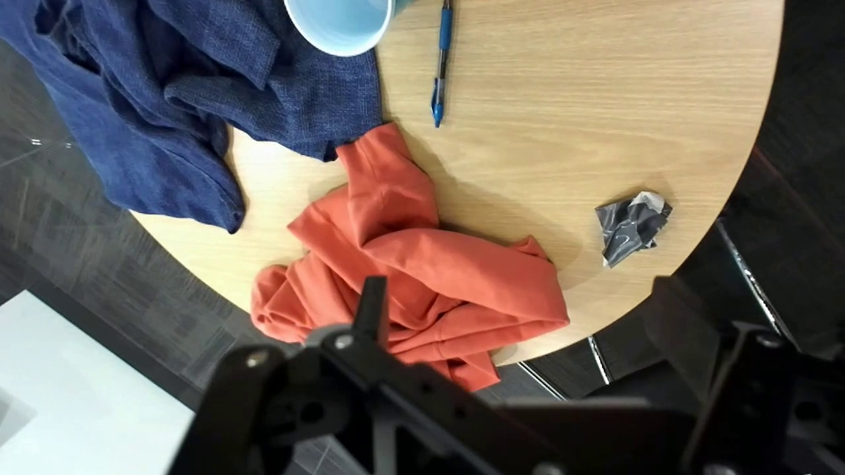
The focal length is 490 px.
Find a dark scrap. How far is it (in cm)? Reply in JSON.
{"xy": [632, 226], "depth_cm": 51.6}
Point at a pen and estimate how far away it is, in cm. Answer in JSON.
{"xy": [441, 62], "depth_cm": 50.6}
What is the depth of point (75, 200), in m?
2.247
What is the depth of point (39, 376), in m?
2.416
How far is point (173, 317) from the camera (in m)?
2.557
